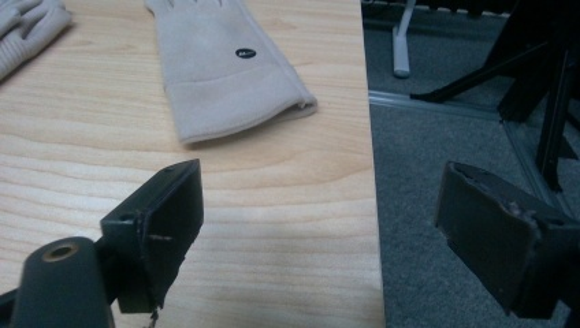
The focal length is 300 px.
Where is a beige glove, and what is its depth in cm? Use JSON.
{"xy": [234, 85], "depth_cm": 18.7}
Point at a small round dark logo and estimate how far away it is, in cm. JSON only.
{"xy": [244, 52], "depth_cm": 21.2}
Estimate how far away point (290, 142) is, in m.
0.170
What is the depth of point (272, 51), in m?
0.219
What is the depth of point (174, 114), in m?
0.171
